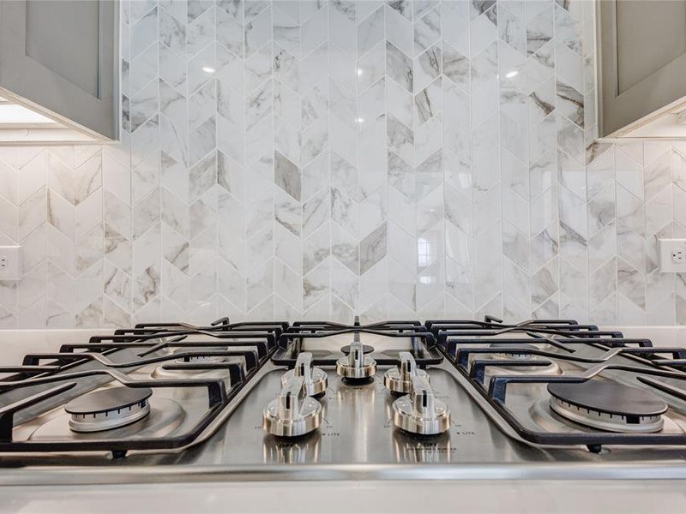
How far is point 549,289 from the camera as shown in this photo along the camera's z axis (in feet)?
3.42

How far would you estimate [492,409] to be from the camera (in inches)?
20.4

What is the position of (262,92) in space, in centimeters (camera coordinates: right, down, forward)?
(-20, -42, 107)

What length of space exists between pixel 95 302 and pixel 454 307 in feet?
3.00

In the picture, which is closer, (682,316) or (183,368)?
(183,368)

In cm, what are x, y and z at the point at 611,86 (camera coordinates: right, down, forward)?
(65, -41, 97)

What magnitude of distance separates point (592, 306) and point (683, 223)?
1.03 ft

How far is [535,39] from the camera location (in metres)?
1.05

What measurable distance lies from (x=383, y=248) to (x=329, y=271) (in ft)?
0.49

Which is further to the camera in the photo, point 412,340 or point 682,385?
point 412,340

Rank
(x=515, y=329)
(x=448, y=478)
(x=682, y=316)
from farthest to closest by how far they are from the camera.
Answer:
(x=682, y=316), (x=515, y=329), (x=448, y=478)

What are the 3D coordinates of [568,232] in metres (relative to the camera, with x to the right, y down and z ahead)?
(0.58, -0.06, 1.04)

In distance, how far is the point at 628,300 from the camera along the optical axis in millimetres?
1028

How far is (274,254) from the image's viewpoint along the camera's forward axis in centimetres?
107

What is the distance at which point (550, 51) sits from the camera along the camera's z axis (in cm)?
105

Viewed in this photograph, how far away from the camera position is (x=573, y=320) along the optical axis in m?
0.96

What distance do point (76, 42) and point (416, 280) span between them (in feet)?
3.08

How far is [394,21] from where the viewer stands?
106 centimetres

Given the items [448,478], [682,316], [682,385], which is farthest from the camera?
[682,316]

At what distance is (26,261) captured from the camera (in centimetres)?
108

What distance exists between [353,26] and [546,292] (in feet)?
2.76

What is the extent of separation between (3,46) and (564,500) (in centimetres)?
99

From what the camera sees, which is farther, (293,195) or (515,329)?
(293,195)
